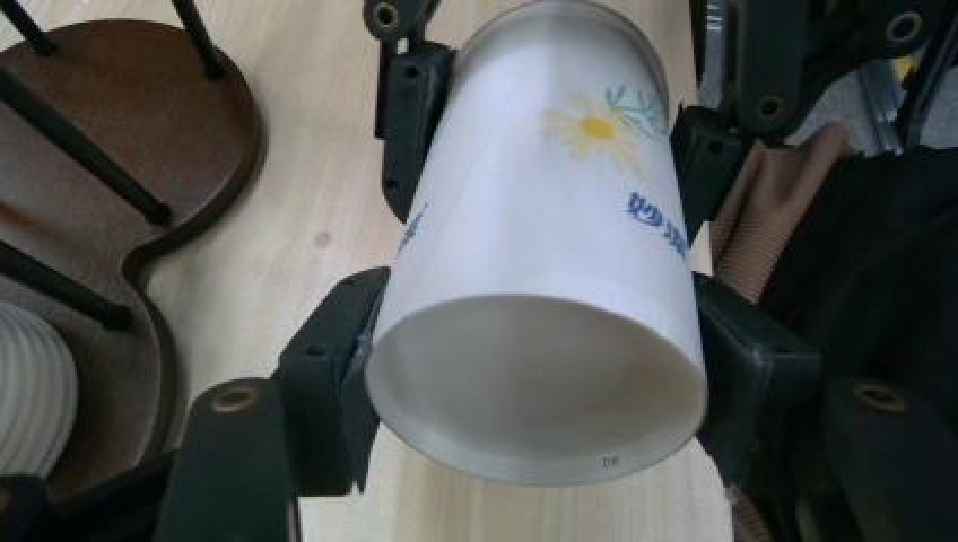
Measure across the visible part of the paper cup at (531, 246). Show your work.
Physical size: about 4.2 cm
Edge pixels: (396, 265), (681, 226)
Size in pixels = sqrt((681 - 396)^2 + (265 - 226)^2) = 288 px
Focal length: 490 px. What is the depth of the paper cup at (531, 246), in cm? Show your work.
Depth = focal length * physical size / size in pixels = 490 * 4.2 / 288 = 7.1 cm
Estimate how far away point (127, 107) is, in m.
0.18
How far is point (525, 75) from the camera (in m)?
0.09
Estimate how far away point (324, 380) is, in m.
0.07
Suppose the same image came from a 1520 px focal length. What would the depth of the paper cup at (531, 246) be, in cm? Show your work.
Depth = focal length * physical size / size in pixels = 1520 * 4.2 / 288 = 22.2 cm
